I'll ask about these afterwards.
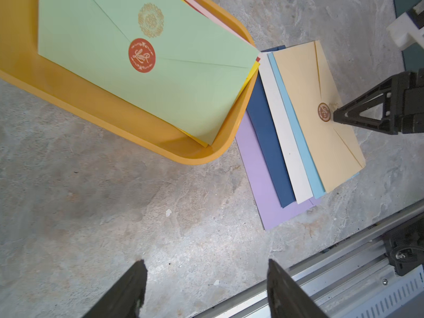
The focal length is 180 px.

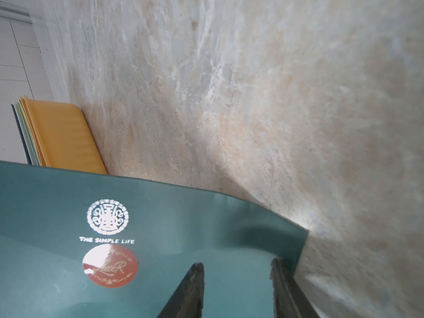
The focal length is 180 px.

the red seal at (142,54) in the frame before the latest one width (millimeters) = 29
